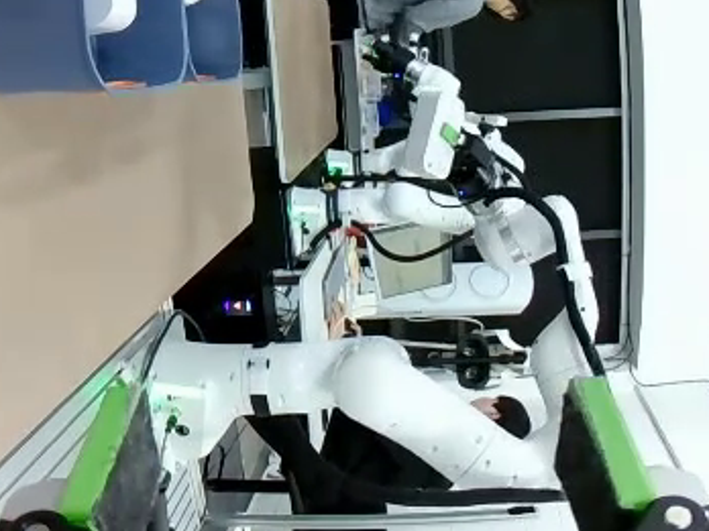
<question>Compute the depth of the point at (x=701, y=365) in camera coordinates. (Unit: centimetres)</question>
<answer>450.6 cm</answer>
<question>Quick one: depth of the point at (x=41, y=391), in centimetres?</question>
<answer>53.0 cm</answer>
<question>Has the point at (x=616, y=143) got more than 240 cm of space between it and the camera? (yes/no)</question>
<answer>yes</answer>
